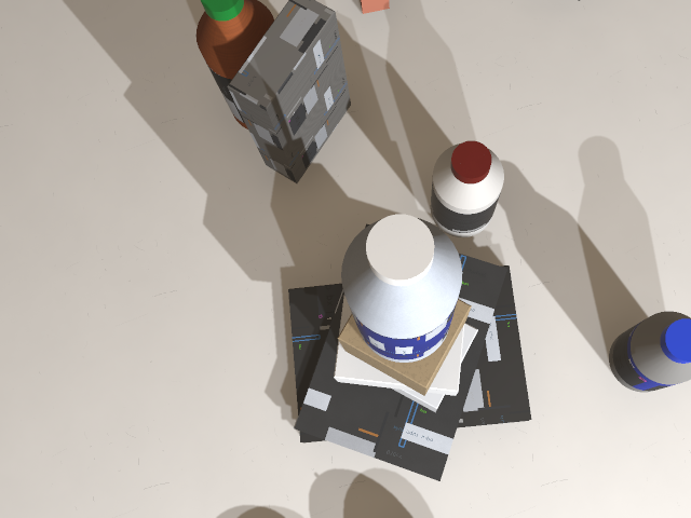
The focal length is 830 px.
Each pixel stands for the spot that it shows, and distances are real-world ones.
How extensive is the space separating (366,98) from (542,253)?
0.703 feet

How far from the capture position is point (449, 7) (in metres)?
0.787

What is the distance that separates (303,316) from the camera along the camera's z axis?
27.97 inches

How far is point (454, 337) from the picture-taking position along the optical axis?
1.753 feet

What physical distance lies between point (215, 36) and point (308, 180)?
6.86 inches

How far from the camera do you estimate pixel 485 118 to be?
75.8cm

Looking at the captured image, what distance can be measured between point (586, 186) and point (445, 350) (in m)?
0.281

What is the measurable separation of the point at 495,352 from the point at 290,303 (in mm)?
177

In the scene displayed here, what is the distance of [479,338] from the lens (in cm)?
68.5

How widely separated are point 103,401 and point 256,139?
0.264 m

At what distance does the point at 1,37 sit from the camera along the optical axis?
2.679 ft

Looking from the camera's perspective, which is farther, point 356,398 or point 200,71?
point 200,71

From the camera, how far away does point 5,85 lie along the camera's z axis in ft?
2.637

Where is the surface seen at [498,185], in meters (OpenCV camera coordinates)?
(0.119, -0.058, 0.650)

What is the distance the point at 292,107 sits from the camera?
63.9 cm

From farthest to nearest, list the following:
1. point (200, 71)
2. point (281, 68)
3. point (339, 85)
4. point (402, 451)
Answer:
point (200, 71)
point (339, 85)
point (402, 451)
point (281, 68)

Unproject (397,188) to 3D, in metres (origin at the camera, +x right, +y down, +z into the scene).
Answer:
(0.047, -0.064, 0.749)

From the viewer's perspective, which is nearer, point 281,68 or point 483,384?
point 281,68

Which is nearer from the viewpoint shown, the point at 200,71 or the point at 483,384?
the point at 483,384

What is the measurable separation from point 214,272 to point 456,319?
0.924ft

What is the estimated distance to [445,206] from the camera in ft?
2.188

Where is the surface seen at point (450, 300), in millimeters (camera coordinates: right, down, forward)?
(52, 20, 409)

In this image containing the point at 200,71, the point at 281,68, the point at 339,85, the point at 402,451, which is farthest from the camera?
the point at 200,71
